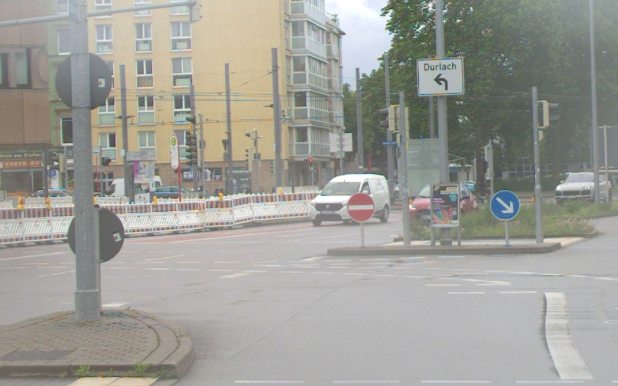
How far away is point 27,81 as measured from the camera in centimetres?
6505

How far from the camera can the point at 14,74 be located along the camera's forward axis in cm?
6494

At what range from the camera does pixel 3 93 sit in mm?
64256

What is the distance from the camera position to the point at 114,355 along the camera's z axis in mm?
16056

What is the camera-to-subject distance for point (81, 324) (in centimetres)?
1978

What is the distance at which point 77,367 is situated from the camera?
1534 cm

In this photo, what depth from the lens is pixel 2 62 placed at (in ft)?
212

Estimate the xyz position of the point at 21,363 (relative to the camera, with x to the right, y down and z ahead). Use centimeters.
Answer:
(-223, 131, 1544)

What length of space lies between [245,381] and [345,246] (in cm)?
2477

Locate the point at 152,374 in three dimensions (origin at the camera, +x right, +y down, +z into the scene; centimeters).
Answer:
(-119, 137, 1512)

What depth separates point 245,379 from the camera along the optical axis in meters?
15.3

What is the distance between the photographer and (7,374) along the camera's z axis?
1525cm

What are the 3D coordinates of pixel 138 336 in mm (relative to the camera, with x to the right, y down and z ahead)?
(-1549, 1300, 18107)
